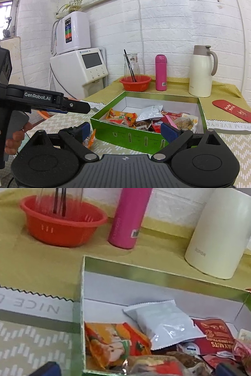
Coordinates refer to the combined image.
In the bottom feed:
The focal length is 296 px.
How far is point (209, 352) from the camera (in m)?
0.393
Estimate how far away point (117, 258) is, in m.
0.604
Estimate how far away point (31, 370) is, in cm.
28.7
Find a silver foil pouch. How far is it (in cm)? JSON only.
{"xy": [163, 322], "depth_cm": 37.2}
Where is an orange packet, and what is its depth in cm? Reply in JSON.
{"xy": [115, 342], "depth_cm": 30.3}
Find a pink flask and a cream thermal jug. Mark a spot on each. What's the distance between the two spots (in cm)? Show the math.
Pink flask: pixel (132, 204), depth ≈ 61.1 cm
Cream thermal jug: pixel (230, 221), depth ≈ 62.8 cm
Difference in the image plane ≈ 22.0 cm
Depth difference = 62.8 - 61.1 = 1.7 cm
Straight-line distance = √(difference in the image plane² + depth difference²) = √(22.0² + 1.7²) = 22.1 cm
